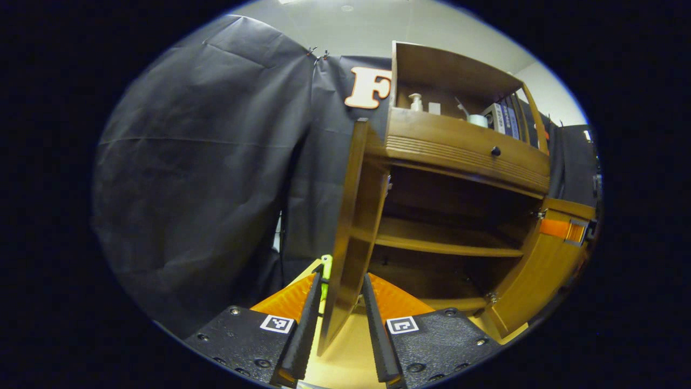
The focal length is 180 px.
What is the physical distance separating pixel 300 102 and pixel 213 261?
0.809m

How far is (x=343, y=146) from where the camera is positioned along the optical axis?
83.7 cm

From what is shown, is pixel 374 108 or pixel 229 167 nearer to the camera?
pixel 229 167

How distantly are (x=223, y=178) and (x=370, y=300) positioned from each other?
0.549 metres

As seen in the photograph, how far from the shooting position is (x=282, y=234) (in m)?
0.787

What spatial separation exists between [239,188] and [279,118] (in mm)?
368

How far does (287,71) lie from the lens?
0.581 m

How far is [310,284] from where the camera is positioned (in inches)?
4.61

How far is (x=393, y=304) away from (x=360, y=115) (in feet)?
3.116

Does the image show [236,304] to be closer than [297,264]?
Yes

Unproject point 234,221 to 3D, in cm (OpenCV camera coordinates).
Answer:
(-36.1, 9.4, 47.5)

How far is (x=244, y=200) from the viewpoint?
514 millimetres

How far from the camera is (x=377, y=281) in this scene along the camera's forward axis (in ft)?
0.406

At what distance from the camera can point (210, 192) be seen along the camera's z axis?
0.409 meters

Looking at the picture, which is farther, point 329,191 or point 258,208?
point 329,191

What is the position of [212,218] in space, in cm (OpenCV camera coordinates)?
(-39.7, 7.6, 40.3)

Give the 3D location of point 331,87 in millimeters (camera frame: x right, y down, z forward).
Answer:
(-75, -703, 804)

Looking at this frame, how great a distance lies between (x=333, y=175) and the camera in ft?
2.772

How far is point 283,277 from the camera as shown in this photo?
2.723ft

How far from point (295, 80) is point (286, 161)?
0.463m

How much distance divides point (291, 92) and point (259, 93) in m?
0.171
